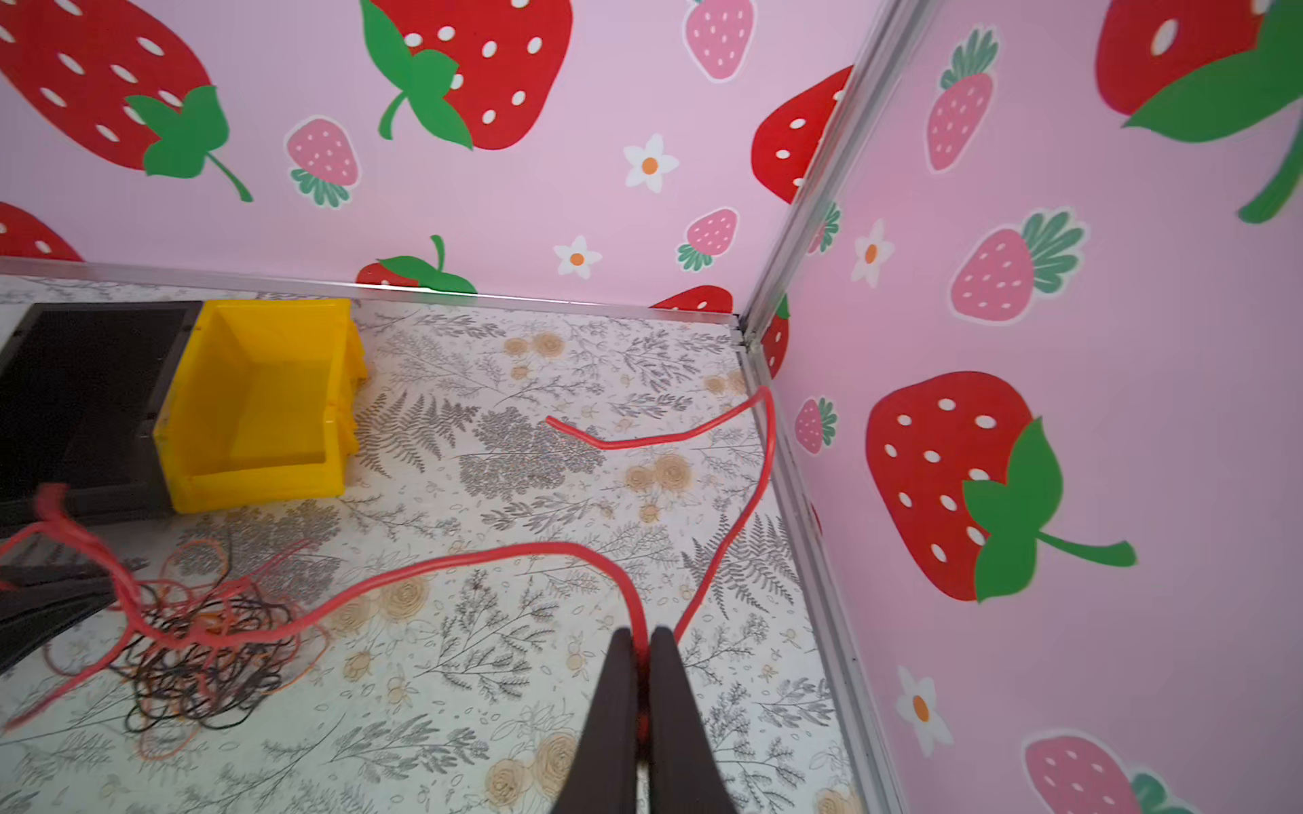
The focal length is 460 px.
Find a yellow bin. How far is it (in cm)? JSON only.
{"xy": [255, 431], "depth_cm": 44.3}
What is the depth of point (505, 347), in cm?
56.8
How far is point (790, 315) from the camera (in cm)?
63.4
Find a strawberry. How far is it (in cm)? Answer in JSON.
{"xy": [957, 448], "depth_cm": 36.6}
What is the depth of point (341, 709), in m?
0.34
